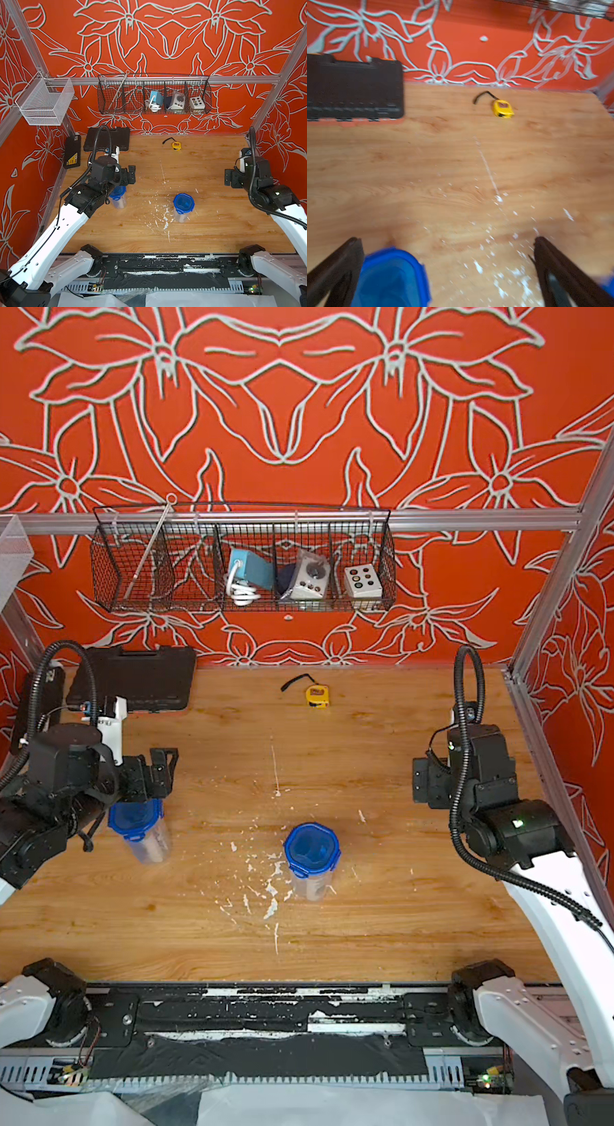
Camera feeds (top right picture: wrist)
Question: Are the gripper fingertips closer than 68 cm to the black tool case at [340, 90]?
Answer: Yes

